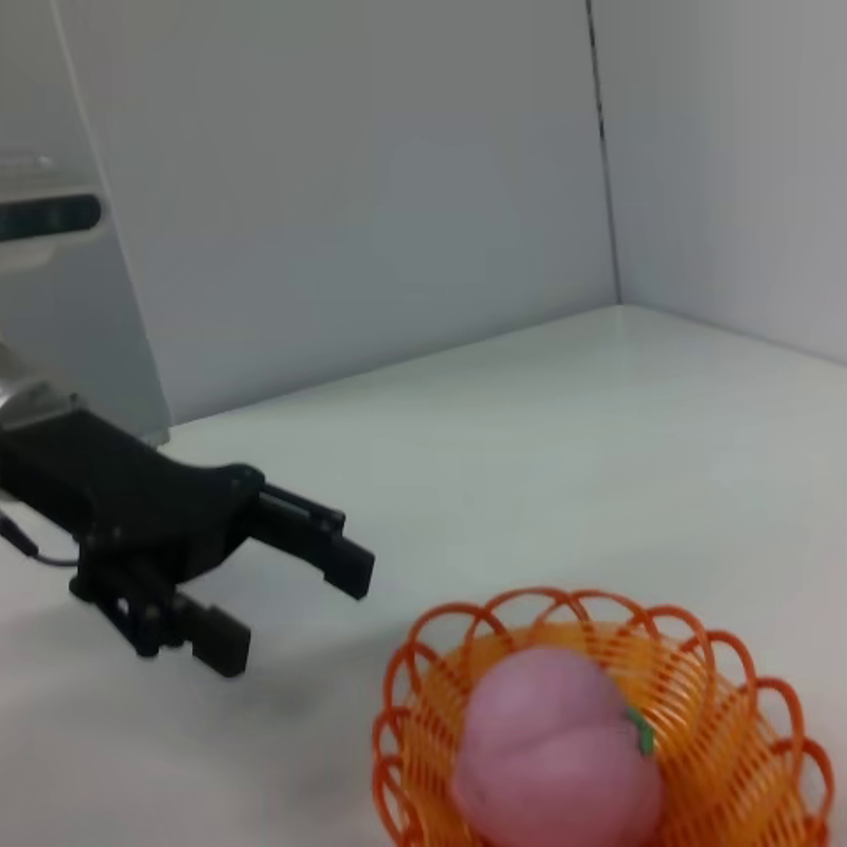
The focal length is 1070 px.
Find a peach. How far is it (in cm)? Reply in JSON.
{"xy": [553, 768], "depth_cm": 29.4}
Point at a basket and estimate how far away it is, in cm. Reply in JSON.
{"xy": [726, 697], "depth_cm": 34.5}
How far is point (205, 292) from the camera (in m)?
0.83
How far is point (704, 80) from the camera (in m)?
0.76
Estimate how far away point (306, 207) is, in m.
0.84
